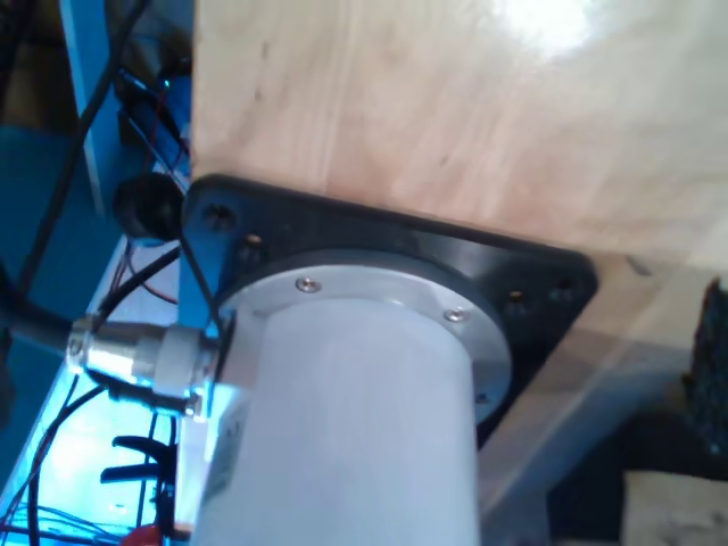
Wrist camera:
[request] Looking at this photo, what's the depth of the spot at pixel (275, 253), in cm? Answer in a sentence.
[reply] The z-distance from the camera to the spot at pixel (275, 253) is 23.5 cm.
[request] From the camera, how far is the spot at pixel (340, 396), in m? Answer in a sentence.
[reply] The camera is separated from the spot at pixel (340, 396) by 0.210 m.
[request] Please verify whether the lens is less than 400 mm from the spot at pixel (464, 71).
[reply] Yep
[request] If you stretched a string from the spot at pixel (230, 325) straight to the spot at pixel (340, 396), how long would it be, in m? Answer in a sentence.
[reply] Taking depth into account, the spot at pixel (230, 325) and the spot at pixel (340, 396) are 0.055 m apart.
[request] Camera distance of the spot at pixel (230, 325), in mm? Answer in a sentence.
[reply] From the viewpoint of this photo, the spot at pixel (230, 325) is 243 mm away.
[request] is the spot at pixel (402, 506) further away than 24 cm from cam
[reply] Nope
